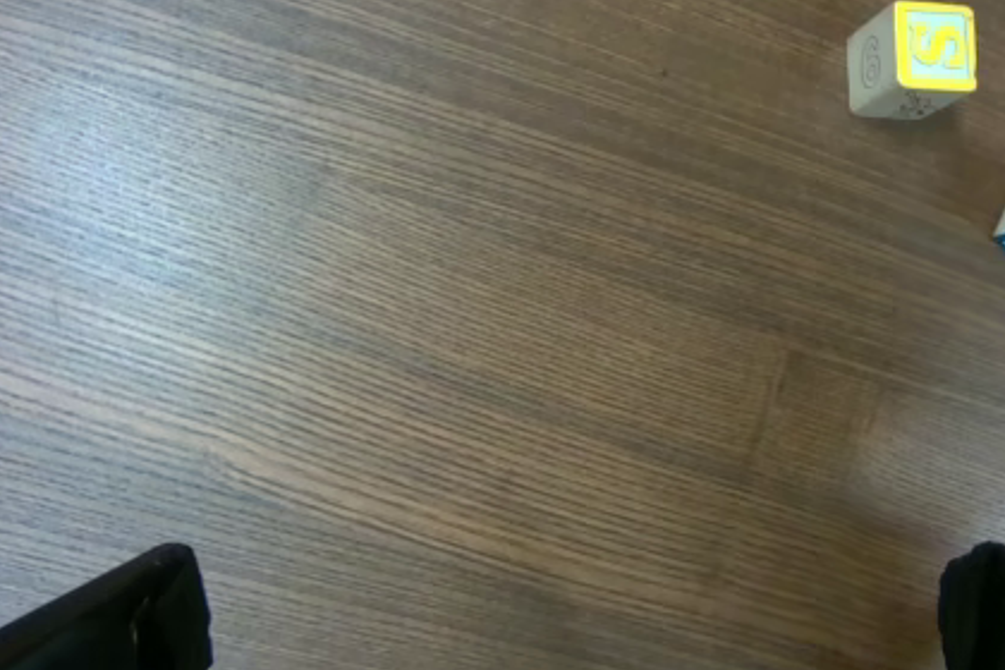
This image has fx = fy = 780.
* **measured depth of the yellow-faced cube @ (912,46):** 25.2cm
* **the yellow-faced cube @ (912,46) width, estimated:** 4.1cm
